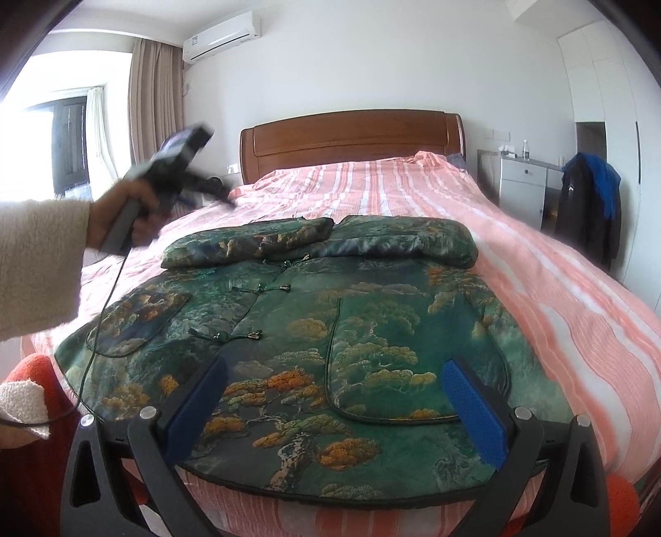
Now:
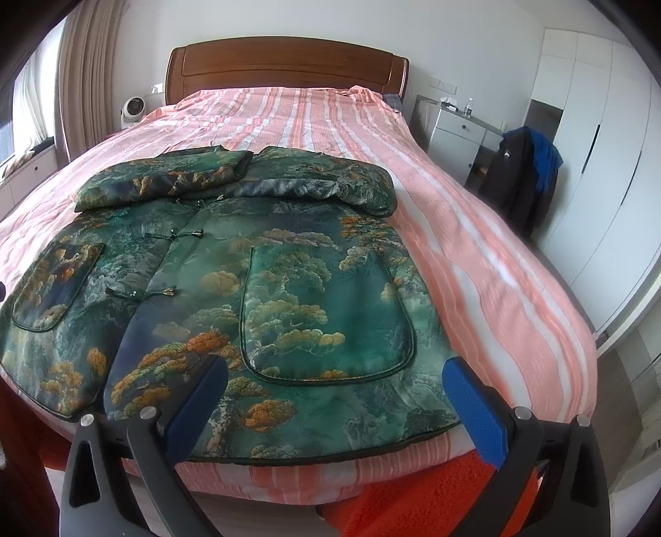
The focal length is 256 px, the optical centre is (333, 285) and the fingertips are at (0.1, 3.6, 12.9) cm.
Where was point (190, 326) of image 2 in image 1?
[273, 365]
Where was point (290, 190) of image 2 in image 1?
[374, 247]
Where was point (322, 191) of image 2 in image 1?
[404, 246]
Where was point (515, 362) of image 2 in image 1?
[612, 387]
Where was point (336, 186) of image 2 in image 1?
[417, 240]
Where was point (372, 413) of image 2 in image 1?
[464, 454]
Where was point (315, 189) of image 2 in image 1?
[398, 244]
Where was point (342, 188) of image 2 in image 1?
[423, 241]
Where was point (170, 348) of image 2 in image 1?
[249, 383]
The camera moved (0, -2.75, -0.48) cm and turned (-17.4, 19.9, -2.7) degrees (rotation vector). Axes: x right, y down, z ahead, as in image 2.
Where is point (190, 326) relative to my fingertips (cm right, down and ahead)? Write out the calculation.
In image 1: (273, 365)
Lens distortion: large, but it has little effect on this depth
Corrected for the turn = (273, 365) rotated by (17.4, -19.9, 2.7) degrees = (169, 285)
Shift in y = 285 - 326 = -41 px
Pixels from centre = 285 - 285 = 0 px
Depth = (focal length · move down - pixels from centre · move ahead) / shift = (256 · (-2.75) - 0 · (-0.48)) / (-41) = (-704 - 0) / (-41) = -704 / (-41) = 17.2 cm
Right of the camera ≈ -11.0 cm
Down from the camera ≈ 3.2 cm
From the fingertips = (right, down, depth) - fingertips = (-11.0, 3.2, 17.2) - (0.1, 3.6, 12.9) = (-11.1, -0.4, 4.3) cm
If I closed now, would that point be between the fingertips? no
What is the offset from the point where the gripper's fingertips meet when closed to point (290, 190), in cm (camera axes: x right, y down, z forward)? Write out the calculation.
In image 1: (374, 247)
Lens distortion: too large to triangulate
Estimated depth ≈ 32.6 cm
Right of the camera ≈ -5.8 cm
Down from the camera ≈ -12.8 cm
From the fingertips = (right, down, depth) - fingertips = (-5.8, -12.8, 32.6) - (0.1, 3.6, 12.9) = (-5.9, -16.4, 19.7) cm
If I closed now, would that point be between the fingertips? no
